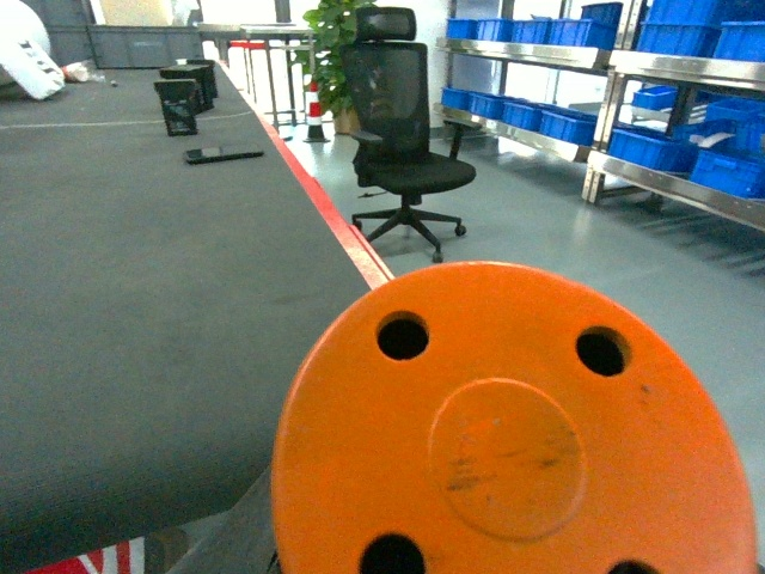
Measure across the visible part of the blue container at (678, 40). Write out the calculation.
True size: about 13.2 cm
Opposite edges: (677, 53), (680, 24)
Size in the image = sqrt((680 - 677)^2 + (53 - 24)^2) = 29 px
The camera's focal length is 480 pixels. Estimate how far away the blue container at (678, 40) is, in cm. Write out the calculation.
Distance from the camera = focal length * true size / size in the image = 480 * 13.2 / 29 = 218.5 cm
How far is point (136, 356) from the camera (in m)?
0.462
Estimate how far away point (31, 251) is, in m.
0.663
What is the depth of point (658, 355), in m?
0.073
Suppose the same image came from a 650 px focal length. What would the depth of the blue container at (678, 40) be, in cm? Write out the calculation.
Distance from the camera = focal length * true size / size in the image = 650 * 13.2 / 29 = 295.9 cm
